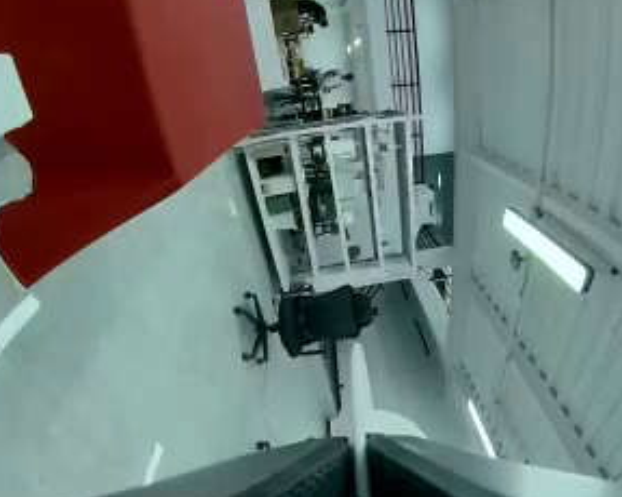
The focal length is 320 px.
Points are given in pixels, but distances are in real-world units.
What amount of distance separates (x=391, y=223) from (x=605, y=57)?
88.23 inches

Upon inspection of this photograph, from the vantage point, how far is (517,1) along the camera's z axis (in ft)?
5.901

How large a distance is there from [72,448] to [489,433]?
12.657 ft

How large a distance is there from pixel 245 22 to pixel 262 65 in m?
0.204

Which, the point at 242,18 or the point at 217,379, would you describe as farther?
the point at 217,379

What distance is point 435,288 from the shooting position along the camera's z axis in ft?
12.808

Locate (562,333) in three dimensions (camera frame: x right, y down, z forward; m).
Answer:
(1.824, 0.590, 1.949)

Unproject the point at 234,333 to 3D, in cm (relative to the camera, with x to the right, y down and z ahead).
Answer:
(-47.6, 51.8, 195.8)

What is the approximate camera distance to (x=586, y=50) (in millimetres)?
1339

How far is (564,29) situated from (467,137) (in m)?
1.472

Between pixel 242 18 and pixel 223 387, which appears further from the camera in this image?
pixel 223 387

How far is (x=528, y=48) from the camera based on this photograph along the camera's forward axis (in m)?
1.841

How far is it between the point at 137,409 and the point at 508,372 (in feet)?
10.567

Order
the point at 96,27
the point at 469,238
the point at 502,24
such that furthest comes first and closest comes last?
1. the point at 469,238
2. the point at 502,24
3. the point at 96,27

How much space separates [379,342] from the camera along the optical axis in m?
3.719

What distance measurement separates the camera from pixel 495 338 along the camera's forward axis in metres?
2.993

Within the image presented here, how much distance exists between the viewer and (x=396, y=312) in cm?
396.4

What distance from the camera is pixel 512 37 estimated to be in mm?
1967

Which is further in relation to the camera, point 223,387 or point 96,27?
point 223,387

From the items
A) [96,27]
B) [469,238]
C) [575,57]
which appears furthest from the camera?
[469,238]

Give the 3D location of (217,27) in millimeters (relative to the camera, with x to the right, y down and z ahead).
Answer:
(-156, -364, 489)

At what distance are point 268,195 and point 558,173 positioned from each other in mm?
2185

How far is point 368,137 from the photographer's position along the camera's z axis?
2.478 metres
